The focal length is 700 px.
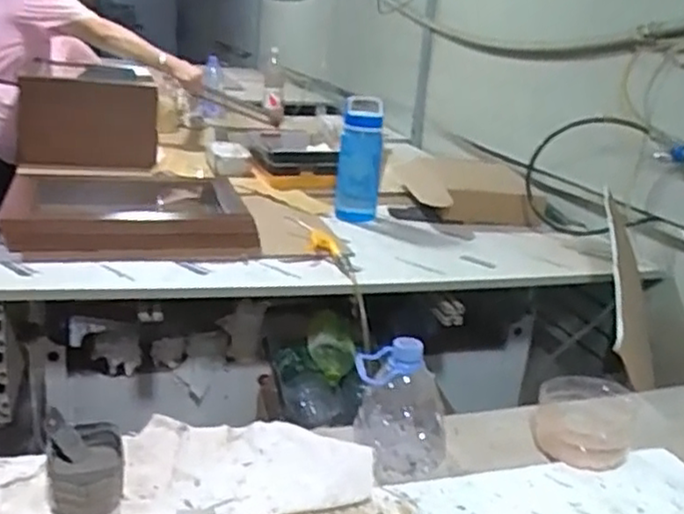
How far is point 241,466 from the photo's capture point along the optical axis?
71.1 cm

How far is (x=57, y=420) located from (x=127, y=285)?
2.101 ft

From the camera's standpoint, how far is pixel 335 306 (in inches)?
65.07

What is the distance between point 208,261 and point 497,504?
84.6 centimetres

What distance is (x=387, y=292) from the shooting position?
1.371 metres

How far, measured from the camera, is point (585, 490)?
72.9 cm

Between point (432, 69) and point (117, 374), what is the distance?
5.056ft

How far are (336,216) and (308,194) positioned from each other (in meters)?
0.136

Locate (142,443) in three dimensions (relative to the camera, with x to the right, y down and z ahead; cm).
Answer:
(-20.8, 19.4, 72.6)

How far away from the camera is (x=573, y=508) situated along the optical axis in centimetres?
70.5

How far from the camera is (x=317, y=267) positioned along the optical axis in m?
1.389

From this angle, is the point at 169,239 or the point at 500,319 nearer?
the point at 169,239

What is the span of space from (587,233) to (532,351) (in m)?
0.404

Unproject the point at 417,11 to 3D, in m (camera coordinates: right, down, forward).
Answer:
(0.266, -0.870, 2.468)

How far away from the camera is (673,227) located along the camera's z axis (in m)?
1.472

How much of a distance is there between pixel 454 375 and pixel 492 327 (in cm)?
16.8

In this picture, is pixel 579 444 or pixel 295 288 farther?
pixel 295 288

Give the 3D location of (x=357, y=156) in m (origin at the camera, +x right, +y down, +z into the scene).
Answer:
(0.037, -0.244, 1.688)

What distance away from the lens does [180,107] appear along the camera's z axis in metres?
2.636

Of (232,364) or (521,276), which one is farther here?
(232,364)

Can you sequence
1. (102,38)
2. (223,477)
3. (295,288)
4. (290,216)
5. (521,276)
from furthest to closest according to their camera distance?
(102,38) > (290,216) > (521,276) > (295,288) > (223,477)

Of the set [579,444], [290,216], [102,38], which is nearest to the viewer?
[579,444]

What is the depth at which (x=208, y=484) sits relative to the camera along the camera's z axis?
2.248 ft
